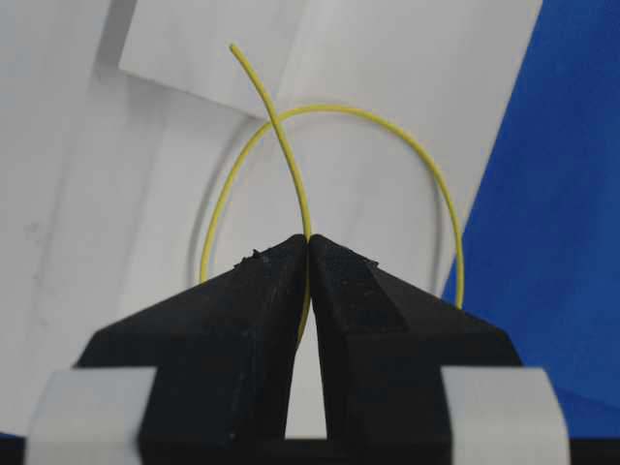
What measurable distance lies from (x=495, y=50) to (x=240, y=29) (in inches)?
4.21

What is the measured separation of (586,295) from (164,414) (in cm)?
25.9

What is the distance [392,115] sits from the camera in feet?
0.828

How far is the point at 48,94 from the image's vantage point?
23.1 cm

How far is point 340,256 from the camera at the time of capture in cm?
13.3

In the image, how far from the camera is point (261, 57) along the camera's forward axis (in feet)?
0.731

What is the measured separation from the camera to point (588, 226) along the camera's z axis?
0.897 feet

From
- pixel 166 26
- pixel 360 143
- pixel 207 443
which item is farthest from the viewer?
pixel 360 143

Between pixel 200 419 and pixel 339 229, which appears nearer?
pixel 200 419

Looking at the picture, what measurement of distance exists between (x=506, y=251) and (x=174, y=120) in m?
0.153

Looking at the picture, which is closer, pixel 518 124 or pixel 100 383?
pixel 100 383

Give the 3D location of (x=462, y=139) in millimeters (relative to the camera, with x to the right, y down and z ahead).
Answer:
(69, -37, 258)

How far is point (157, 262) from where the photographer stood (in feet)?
0.817

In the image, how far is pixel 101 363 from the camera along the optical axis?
72 millimetres

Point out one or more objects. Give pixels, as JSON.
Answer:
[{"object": "solder", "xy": [292, 165]}]

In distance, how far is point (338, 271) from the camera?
0.393 ft

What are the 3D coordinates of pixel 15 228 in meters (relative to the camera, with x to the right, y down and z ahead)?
(-0.109, 0.000, 0.236)
